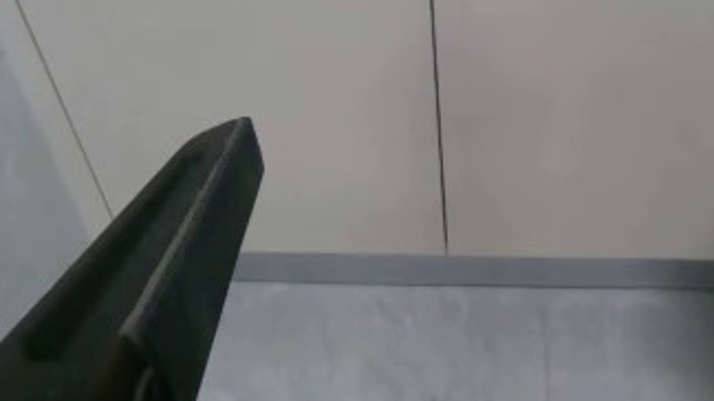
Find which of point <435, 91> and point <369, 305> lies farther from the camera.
point <369, 305>

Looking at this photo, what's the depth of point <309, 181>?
85.7 centimetres

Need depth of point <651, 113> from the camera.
71.2 centimetres

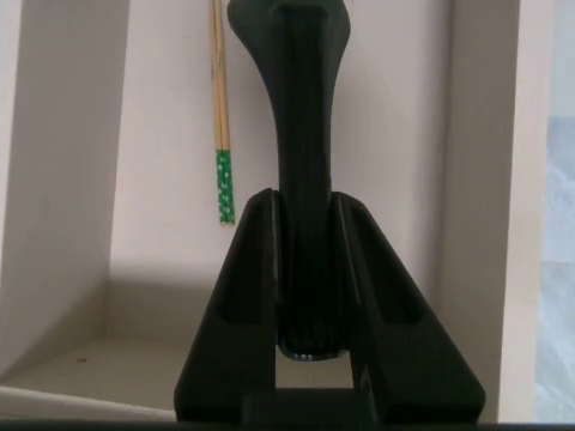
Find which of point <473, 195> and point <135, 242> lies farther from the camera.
point <135, 242>

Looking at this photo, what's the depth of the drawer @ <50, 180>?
31.2 centimetres

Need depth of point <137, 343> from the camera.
39.1 centimetres

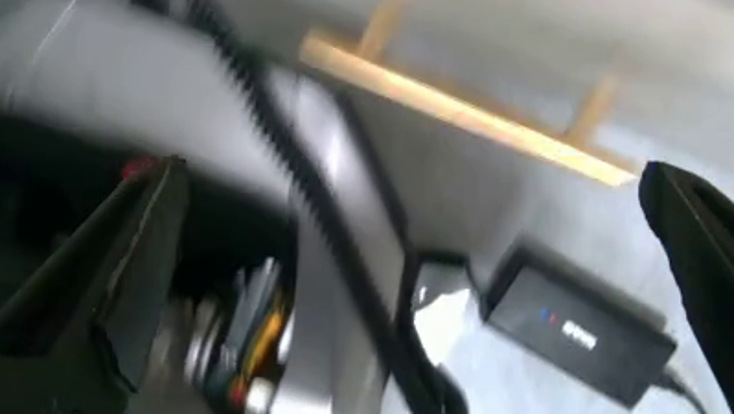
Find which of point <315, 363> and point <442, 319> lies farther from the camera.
point <442, 319>

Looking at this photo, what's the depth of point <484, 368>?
82.7 centimetres

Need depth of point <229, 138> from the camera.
48.0 centimetres

